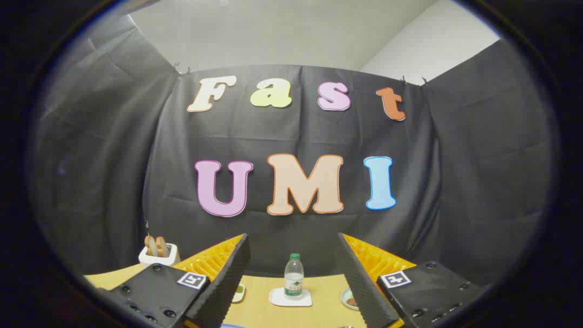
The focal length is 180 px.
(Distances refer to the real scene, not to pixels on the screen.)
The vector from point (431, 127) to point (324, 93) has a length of 0.717m.
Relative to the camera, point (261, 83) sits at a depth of 0.933m.
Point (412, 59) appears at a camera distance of 1.070m.
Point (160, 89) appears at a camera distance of 0.899m.
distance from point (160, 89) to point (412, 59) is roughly 2.150m
